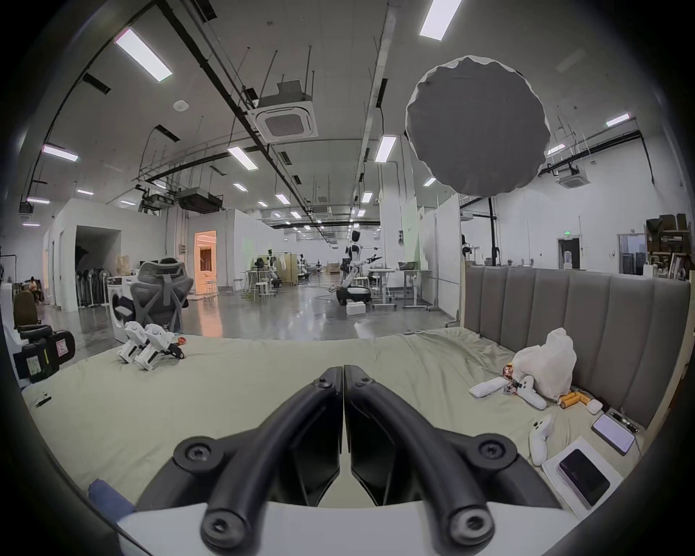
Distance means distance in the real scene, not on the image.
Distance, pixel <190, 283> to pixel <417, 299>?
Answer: 4029 millimeters.
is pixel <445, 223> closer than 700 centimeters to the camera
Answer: Yep.
